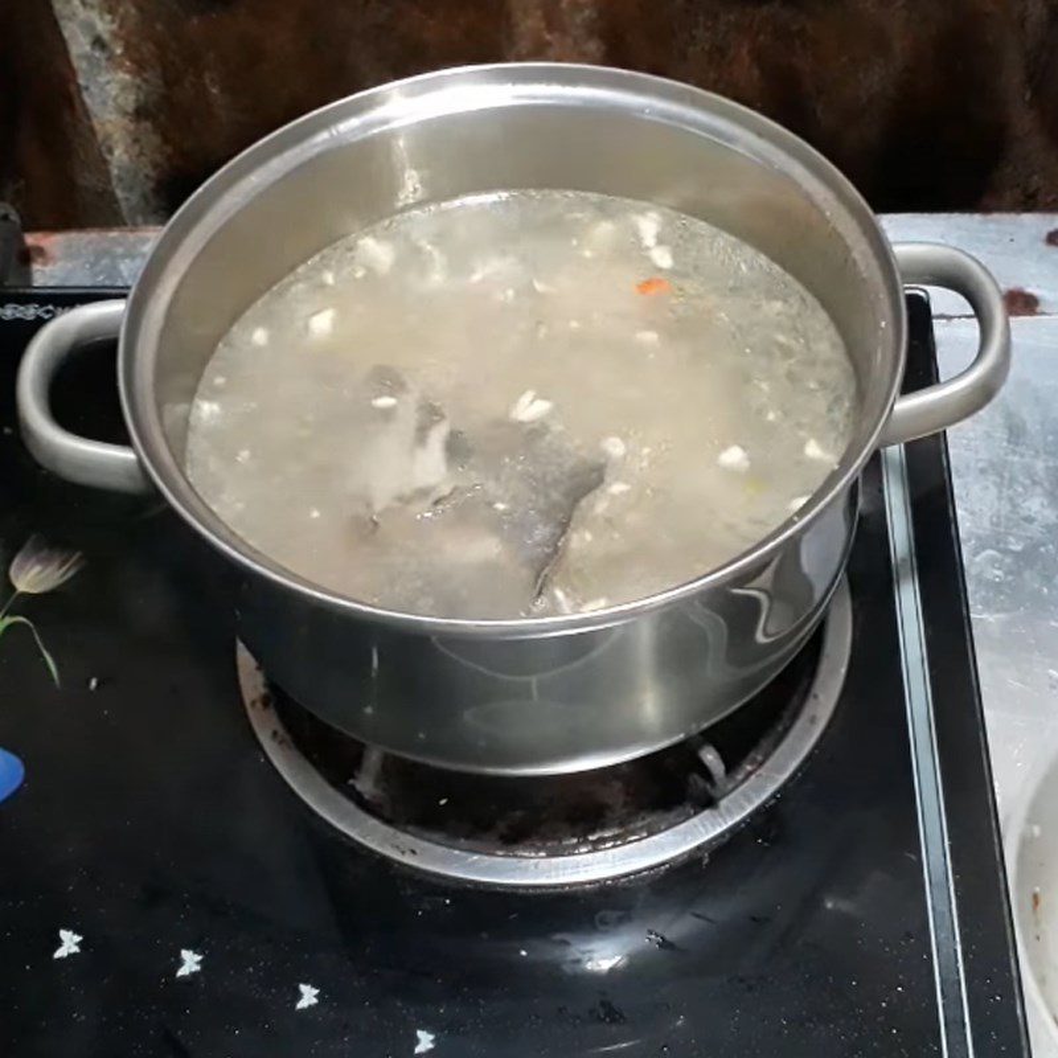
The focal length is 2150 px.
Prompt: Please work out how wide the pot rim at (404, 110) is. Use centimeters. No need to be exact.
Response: 26 cm

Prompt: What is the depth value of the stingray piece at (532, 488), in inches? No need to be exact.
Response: 29 in

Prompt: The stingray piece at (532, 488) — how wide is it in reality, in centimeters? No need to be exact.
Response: 6 cm

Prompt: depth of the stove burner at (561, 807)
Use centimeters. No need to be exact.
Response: 75 cm

